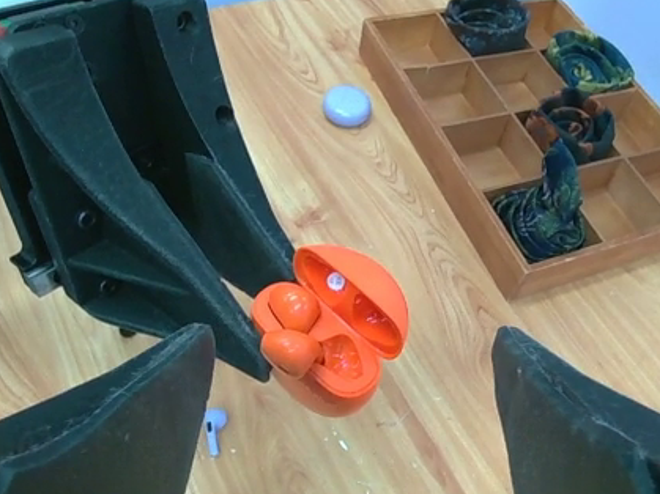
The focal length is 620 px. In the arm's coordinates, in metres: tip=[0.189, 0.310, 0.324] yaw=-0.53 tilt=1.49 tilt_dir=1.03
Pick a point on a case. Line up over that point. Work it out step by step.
Case: pixel (341, 346)
Going straight down, the gripper lands at: (332, 411)
Error right in the image ~ 0.001 m
Error up in the image ~ 0.018 m
Image right, in the arm's axes = (cos(yaw), sin(yaw)) = (cos(-0.53), sin(-0.53)) = (0.863, -0.506)
Image up, in the arm's axes = (-sin(yaw), cos(yaw)) = (0.506, 0.863)
Move = error right * image right + error up * image up = 0.001 * (0.863, -0.506) + 0.018 * (0.506, 0.863) = (0.010, 0.015) m
Target = tip + move = (0.189, 0.310) + (0.010, 0.015) = (0.199, 0.325) m
Length of the move = sqrt(0.010**2 + 0.015**2) = 0.018 m
Already lined up (within 0.02 m)? 0.018 < 0.02, so yes
